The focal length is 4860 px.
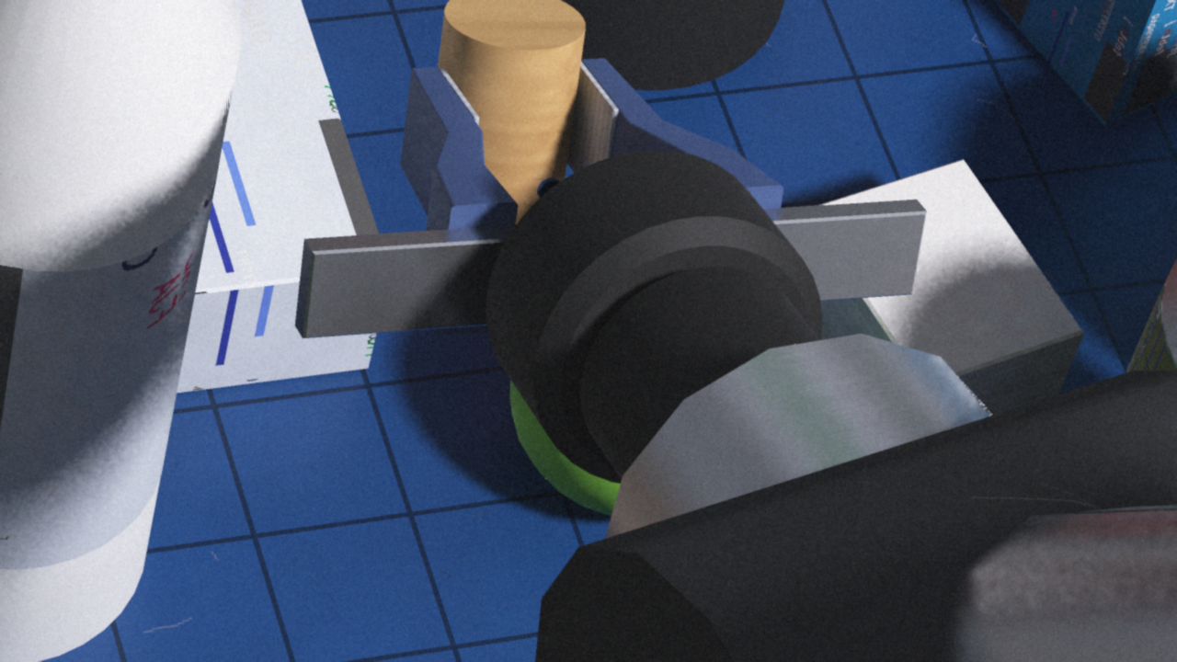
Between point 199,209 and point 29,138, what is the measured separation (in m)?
0.06

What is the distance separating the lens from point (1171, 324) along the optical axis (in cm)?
112.5

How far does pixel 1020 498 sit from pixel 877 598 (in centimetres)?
3.4

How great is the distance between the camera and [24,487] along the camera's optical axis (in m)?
1.08

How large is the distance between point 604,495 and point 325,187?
0.341 feet

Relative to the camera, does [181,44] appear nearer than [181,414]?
Yes

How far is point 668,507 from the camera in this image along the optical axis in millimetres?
832

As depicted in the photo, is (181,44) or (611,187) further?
(181,44)

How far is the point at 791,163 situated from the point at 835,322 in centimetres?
6.3

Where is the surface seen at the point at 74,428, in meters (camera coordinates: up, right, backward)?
(-0.021, -0.113, -1.069)

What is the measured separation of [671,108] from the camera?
4.209ft

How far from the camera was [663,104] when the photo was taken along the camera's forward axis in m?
1.28

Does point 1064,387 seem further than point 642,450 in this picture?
Yes

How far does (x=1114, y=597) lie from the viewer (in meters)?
0.73

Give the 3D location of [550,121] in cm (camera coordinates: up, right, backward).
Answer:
(4.2, -0.8, -98.4)

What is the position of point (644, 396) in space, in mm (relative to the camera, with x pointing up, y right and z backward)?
(-12, 10, -878)

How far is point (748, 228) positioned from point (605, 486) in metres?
0.27

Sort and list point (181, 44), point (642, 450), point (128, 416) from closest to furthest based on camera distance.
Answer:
point (642, 450), point (181, 44), point (128, 416)

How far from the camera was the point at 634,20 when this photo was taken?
4.144ft

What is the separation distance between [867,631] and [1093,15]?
55.6 cm

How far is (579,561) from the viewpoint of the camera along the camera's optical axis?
793 millimetres

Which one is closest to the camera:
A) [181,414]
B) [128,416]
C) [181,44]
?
[181,44]

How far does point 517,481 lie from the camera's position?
119.9 centimetres
